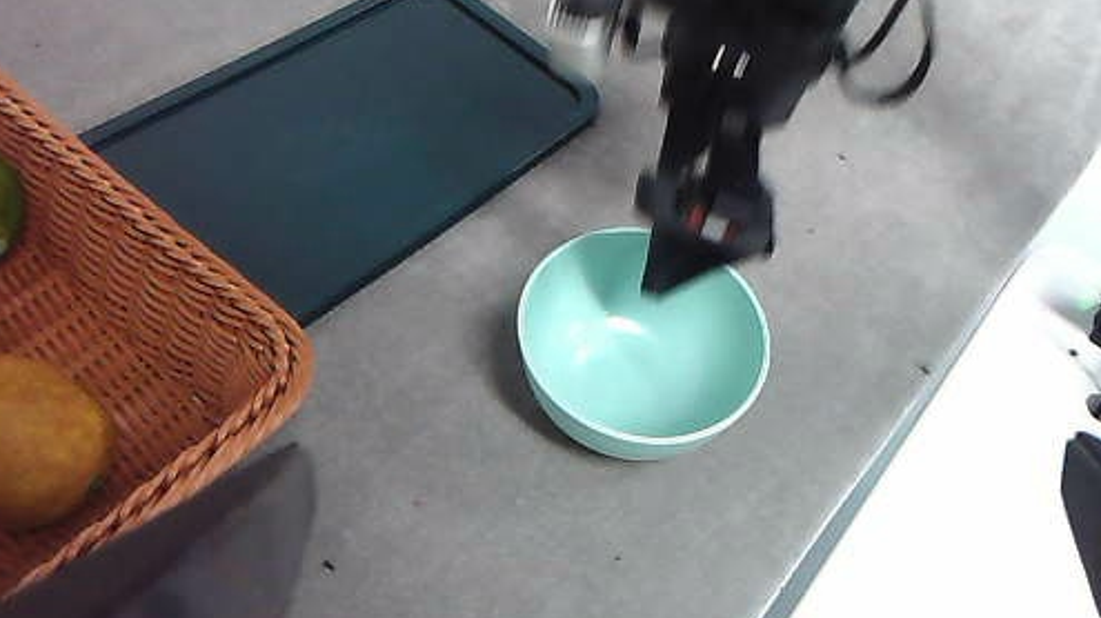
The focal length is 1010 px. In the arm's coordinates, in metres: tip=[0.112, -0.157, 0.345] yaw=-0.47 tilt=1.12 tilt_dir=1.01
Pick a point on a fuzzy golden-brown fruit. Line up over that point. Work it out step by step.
Fuzzy golden-brown fruit: pixel (34, 439)
Where the gripper would land: below the picture
Error right in the picture: about -0.202 m
Error up in the picture: about 0.139 m
Picture right, in the arm's axes = (cos(yaw), sin(yaw)) = (cos(-0.47), sin(-0.47)) = (0.892, -0.453)
Picture up, in the arm's axes = (-sin(yaw), cos(yaw)) = (0.453, 0.892)
Move = error right * picture right + error up * picture up = -0.202 * (0.892, -0.453) + 0.139 * (0.453, 0.892) = (-0.117, 0.215) m
Target = tip + move = (0.112, -0.157) + (-0.117, 0.215) = (-0.005, 0.058) m
Distance to move = sqrt((-0.117)^2 + 0.215^2) = 0.245 m
Lined up already (within 0.02 m)? 0.245 >= 0.02, so no
